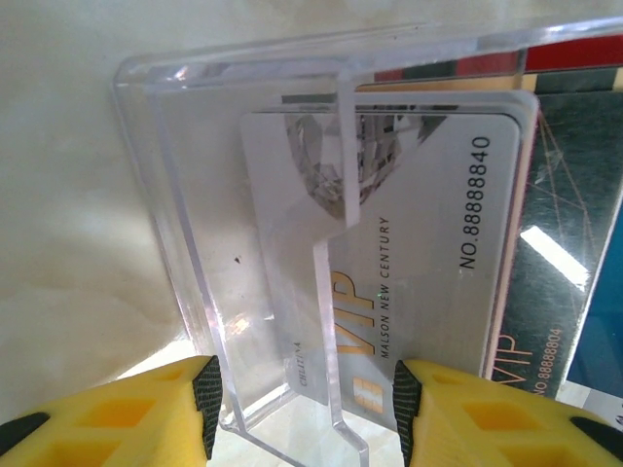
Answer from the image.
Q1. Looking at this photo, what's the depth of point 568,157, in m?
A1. 0.075 m.

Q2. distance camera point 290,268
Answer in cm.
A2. 9.8 cm.

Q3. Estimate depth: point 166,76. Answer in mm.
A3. 77 mm.

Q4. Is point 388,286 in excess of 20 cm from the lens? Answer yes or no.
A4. No.

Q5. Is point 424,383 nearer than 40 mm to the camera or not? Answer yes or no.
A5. No.

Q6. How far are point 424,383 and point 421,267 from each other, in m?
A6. 0.023 m.

